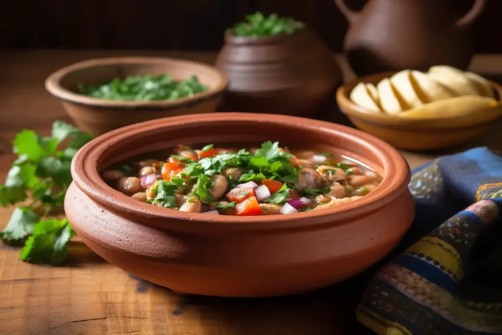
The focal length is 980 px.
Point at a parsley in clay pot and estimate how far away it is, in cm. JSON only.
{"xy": [277, 67], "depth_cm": 94.5}
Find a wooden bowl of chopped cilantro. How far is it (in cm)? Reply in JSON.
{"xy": [135, 90], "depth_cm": 94.4}
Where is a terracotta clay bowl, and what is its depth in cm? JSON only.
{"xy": [237, 238], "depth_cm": 59.4}
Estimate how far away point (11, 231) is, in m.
0.713
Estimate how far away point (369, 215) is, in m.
0.620
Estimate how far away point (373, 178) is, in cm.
71.0
